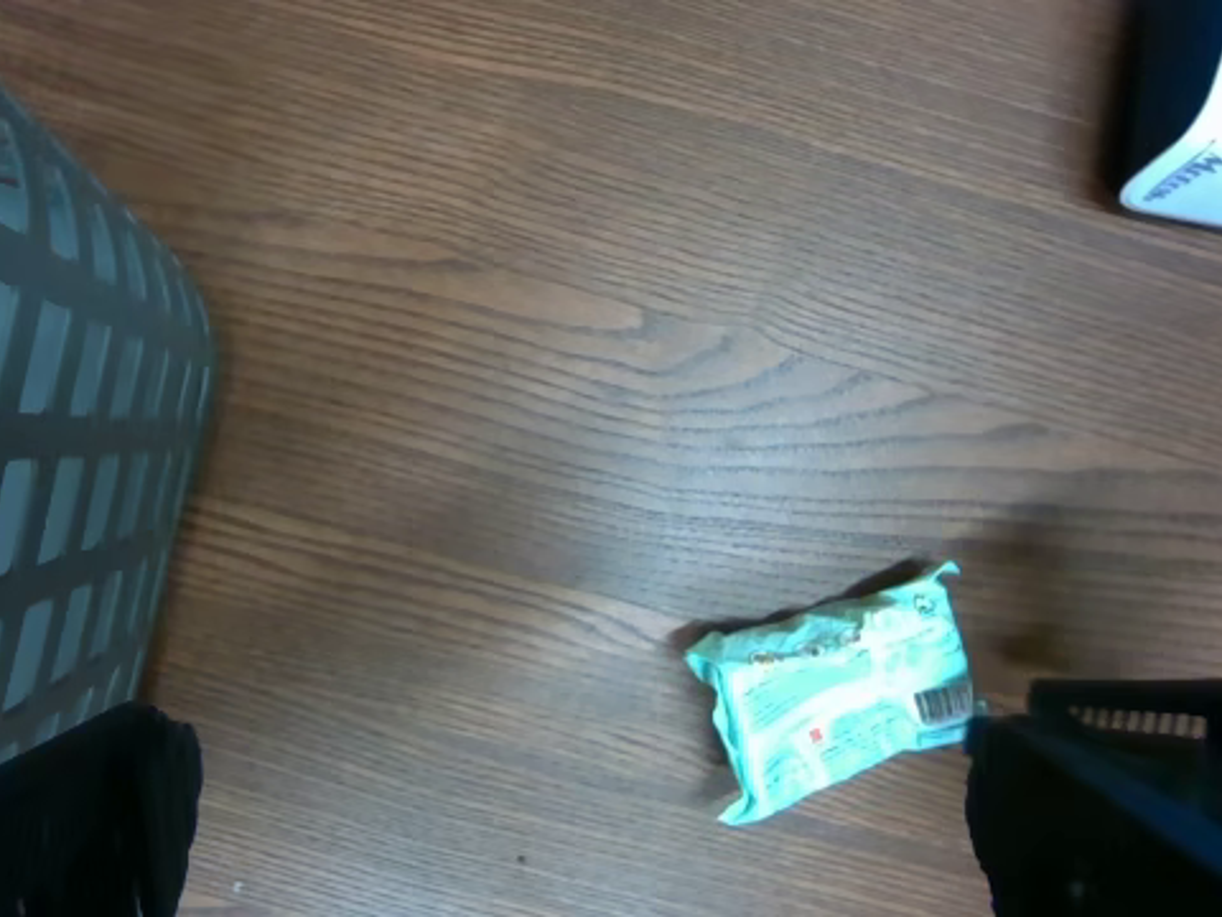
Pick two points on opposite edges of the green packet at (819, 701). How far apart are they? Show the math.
Actual size: about 10.8 cm
Edges: (719, 732), (965, 657)
Size in pixels = sqrt((965 - 719)^2 + (732 - 657)^2) = 257 px
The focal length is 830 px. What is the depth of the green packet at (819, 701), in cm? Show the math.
Distance from the camera = focal length * actual size / size in pixels = 830 * 10.8 / 257 = 34.9 cm
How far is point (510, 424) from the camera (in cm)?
35.0
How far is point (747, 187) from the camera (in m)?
0.356
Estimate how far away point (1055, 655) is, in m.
0.364
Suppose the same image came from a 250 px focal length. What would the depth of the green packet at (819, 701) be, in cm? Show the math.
Distance from the camera = focal length * actual size / size in pixels = 250 * 10.8 / 257 = 10.5 cm
